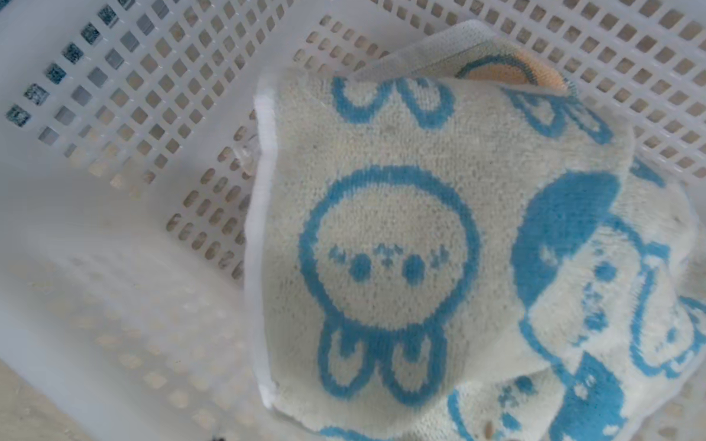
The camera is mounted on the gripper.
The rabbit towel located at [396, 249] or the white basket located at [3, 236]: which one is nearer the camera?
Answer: rabbit towel
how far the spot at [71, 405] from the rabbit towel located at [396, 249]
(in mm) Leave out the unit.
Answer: 105
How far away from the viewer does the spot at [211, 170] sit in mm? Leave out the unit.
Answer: 244
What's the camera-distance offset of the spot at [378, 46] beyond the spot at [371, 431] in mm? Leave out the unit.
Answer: 138
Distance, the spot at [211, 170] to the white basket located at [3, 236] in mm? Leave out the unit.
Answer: 108
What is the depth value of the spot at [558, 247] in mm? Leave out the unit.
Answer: 111
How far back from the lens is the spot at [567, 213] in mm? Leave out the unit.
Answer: 112
